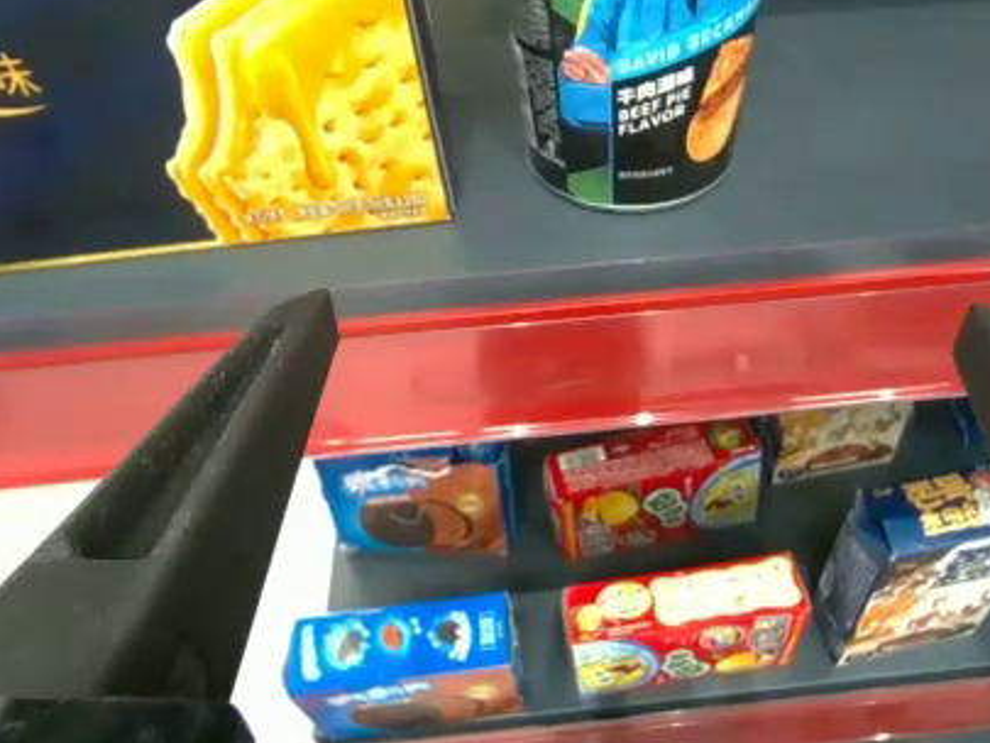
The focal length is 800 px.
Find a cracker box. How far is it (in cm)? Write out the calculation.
Position in the image: (675, 626)
Edges: (570, 643), (807, 606)
Apparent size = √((807 − 570)² + (643 − 606)²) = 240 px
Physical size ≈ 14.1 cm
Depth = focal length × physical size / apparent size = 800 × 14.1 / 240 = 47.0 cm
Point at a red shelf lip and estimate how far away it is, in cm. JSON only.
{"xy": [969, 705], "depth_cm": 52.7}
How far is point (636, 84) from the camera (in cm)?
20.7
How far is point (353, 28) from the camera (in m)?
0.193
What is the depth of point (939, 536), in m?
0.421
